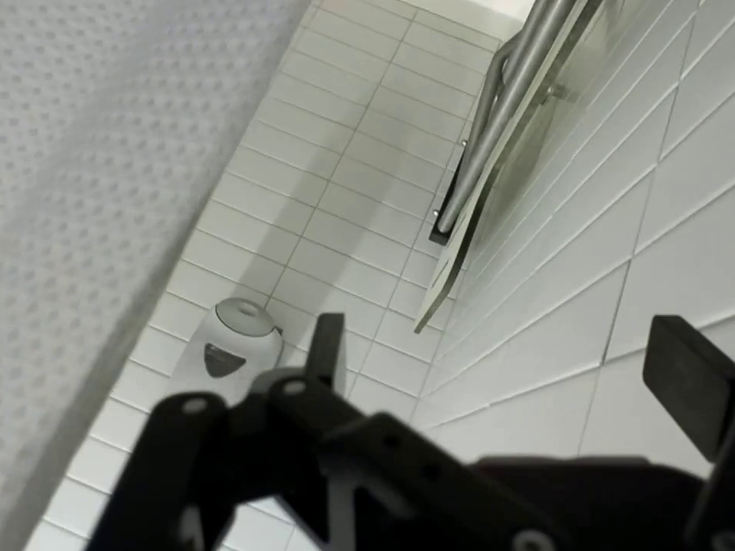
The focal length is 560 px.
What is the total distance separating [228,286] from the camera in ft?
3.774

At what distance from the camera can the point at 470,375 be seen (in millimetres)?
686

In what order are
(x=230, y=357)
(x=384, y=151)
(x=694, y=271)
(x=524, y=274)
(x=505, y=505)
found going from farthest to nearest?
(x=384, y=151) > (x=230, y=357) > (x=524, y=274) > (x=694, y=271) > (x=505, y=505)

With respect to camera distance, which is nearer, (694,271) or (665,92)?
(694,271)

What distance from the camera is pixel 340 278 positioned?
1167 millimetres

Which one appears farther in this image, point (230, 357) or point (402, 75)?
point (402, 75)

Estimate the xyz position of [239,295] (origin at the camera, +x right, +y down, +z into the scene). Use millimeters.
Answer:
(-257, 40, 1145)

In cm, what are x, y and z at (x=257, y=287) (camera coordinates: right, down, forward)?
(-22.2, 2.4, 115.3)

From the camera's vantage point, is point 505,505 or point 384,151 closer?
point 505,505

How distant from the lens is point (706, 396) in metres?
0.128

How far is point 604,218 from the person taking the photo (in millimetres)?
429

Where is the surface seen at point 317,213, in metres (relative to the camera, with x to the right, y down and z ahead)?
(-0.107, -0.133, 1.215)

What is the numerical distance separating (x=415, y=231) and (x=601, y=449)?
3.111 feet

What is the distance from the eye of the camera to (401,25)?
140.9 cm

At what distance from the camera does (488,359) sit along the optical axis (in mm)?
625

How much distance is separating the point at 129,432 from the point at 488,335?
70.9cm

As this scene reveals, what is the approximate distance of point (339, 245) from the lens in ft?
3.912

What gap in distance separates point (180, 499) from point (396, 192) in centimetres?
117.7

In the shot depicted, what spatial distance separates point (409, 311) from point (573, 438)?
828mm

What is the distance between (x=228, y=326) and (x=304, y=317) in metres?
0.160

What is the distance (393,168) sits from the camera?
4.126 feet

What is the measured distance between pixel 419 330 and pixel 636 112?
2.233 feet

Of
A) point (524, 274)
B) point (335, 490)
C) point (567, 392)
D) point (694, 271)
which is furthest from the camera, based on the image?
point (524, 274)
